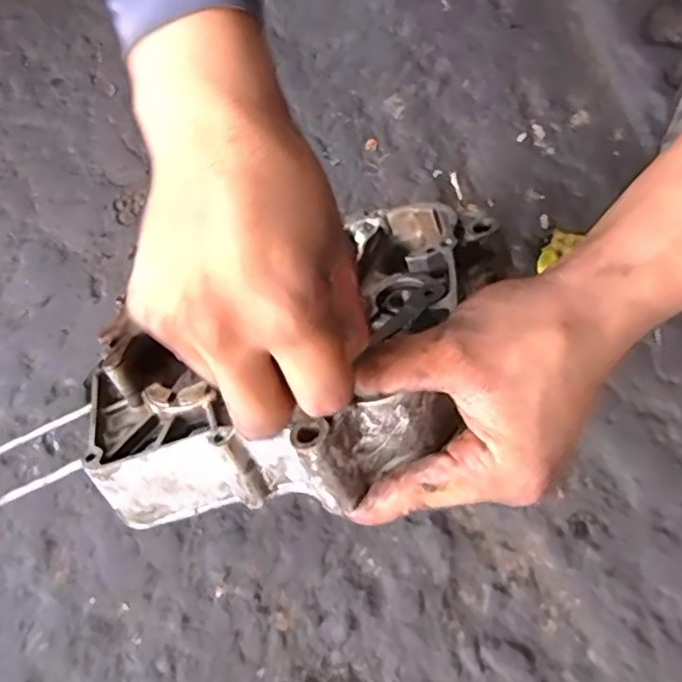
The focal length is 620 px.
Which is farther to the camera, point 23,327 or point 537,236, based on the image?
point 537,236

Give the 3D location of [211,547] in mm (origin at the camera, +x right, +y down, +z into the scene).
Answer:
(-92, 138, 442)

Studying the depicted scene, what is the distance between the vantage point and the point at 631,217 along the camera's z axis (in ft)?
0.915

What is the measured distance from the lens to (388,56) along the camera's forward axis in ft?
1.572

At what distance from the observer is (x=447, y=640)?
463 millimetres

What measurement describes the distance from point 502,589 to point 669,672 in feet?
0.358

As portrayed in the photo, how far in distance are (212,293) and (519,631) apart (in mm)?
372

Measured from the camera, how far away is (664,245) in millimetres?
267

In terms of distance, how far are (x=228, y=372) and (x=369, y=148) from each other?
314mm

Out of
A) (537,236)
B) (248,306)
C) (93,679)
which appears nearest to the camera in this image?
(248,306)

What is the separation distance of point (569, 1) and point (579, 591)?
1.423ft

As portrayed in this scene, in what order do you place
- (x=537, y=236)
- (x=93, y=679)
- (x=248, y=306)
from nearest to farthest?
(x=248, y=306) < (x=93, y=679) < (x=537, y=236)

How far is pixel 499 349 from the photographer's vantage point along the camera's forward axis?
0.840 ft

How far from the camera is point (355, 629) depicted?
458 mm

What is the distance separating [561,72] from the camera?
19.34 inches

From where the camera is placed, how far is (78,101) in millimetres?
445

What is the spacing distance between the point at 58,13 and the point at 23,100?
0.082 metres

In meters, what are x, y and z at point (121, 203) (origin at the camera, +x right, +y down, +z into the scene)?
(-0.168, -0.105, 0.443)

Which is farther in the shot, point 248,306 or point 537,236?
point 537,236

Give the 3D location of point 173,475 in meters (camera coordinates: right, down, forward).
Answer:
(-0.082, 0.063, 0.304)

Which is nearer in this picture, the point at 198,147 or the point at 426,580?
the point at 198,147

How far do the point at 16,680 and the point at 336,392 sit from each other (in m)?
0.357

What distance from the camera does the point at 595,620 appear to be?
47.4cm
